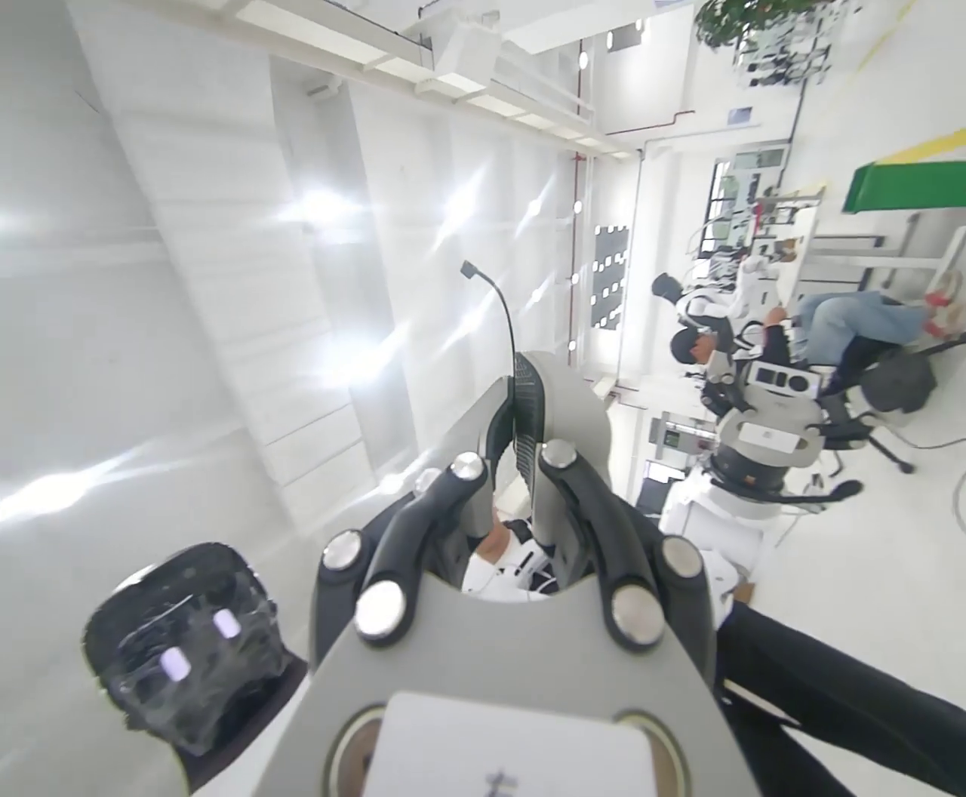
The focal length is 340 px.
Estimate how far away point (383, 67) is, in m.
4.042
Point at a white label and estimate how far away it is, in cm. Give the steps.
Location: (438, 746)
Endpoints: (377, 744), (648, 744)
Size in pixels = 648 - 377 = 271 px
Actual size ~ 3.6 cm
Distance from the camera = focal length * actual size / size in pixels = 340 * 3.6 / 271 = 4.5 cm
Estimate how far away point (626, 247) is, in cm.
685.5
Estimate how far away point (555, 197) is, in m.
6.688
